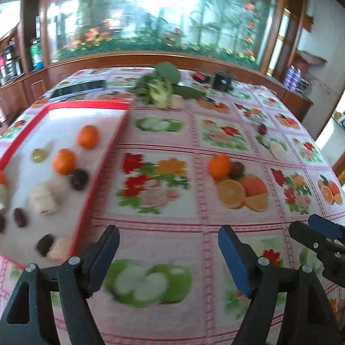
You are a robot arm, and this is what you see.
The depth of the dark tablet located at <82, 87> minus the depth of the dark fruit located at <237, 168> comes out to 0.151m.
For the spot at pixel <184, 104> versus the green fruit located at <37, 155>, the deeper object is the spot at pixel <184, 104>.
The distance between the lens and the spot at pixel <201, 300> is 0.120m.
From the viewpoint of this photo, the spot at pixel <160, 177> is 0.210m away.
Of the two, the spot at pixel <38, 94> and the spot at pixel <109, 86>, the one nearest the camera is the spot at pixel <109, 86>.
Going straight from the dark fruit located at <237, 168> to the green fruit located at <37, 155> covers 0.295m.
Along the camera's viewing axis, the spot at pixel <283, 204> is 0.208m out.
